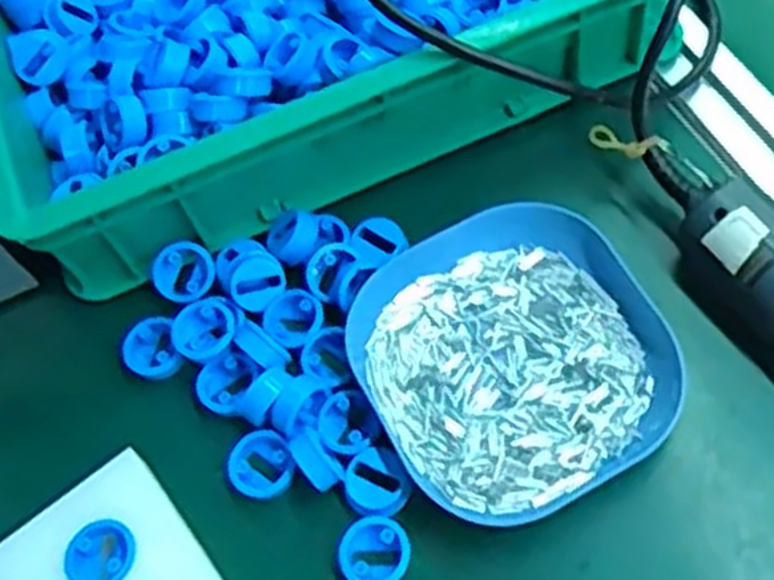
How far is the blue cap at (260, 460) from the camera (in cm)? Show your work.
Endpoints: (260, 428), (260, 502)
Physical size ~ 3.0 cm
Apparent size = 502 - 428 = 74 px
Focal length ~ 1020 px
Distance from the camera = focal length * physical size / apparent size = 1020 * 3.0 / 74 = 41.4 cm
